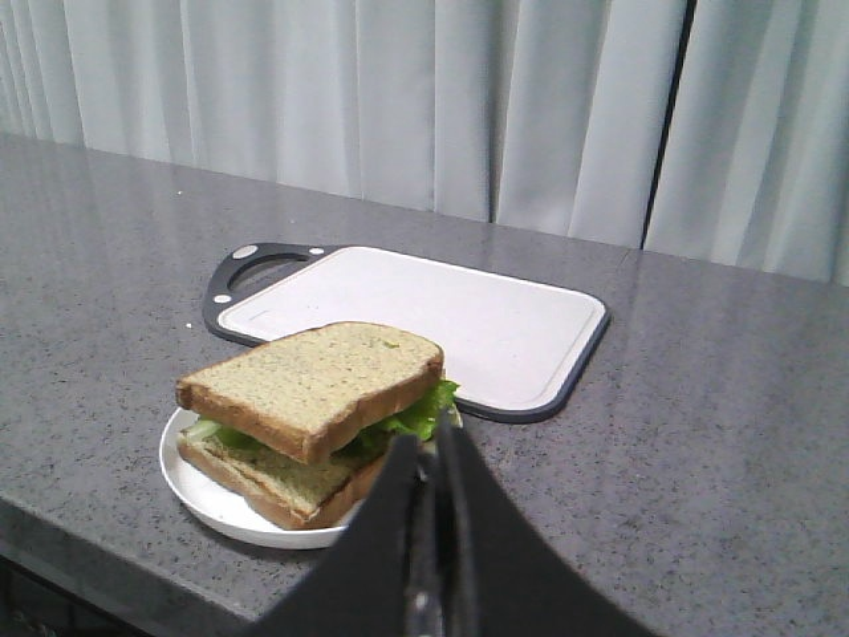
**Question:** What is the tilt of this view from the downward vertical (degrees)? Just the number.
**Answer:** 64

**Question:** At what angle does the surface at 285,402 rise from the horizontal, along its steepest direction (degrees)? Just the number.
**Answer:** 6

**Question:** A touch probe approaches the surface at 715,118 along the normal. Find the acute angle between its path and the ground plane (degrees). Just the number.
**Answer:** 1

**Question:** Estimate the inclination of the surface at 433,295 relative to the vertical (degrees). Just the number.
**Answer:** 90

